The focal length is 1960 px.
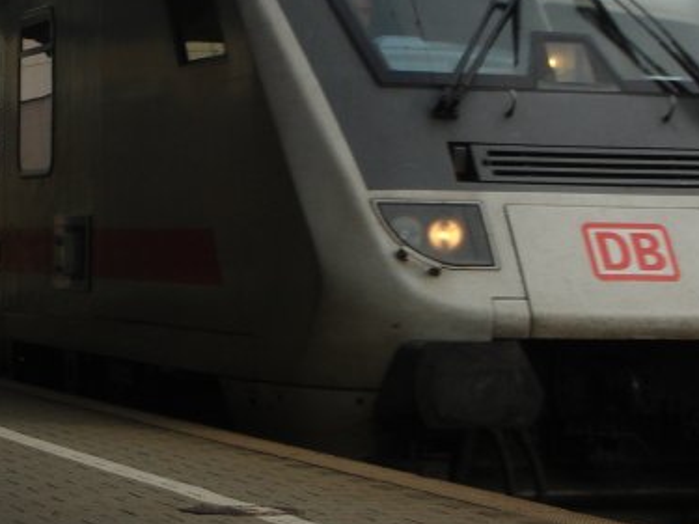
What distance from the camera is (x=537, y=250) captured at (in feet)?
27.8

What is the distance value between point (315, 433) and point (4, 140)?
4391 millimetres

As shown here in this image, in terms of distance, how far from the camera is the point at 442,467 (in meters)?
8.79

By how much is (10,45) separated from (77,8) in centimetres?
142

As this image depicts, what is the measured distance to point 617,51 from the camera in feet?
30.2

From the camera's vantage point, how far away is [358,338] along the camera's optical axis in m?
8.32

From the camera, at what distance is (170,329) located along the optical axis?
9.83 metres

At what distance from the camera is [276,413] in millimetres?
8994

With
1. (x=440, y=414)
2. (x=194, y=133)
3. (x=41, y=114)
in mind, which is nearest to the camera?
(x=440, y=414)

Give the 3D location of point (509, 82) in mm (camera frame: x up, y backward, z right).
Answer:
(808, -8913, 722)

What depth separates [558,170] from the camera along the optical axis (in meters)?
8.78

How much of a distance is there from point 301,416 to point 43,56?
3.82 metres

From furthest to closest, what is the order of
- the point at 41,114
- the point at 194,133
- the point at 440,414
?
the point at 41,114 → the point at 194,133 → the point at 440,414

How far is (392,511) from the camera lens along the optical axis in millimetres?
7524

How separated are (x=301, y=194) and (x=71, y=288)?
9.78ft

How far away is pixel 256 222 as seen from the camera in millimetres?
8905

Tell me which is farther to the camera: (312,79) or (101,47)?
(101,47)

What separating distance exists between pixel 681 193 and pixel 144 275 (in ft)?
9.35

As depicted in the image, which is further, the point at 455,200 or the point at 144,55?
the point at 144,55

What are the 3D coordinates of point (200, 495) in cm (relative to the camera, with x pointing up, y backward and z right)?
(-93, -777, -59)

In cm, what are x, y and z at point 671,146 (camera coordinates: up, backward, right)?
(53, -904, 147)

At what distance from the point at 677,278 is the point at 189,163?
2491mm

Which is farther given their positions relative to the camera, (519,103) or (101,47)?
(101,47)
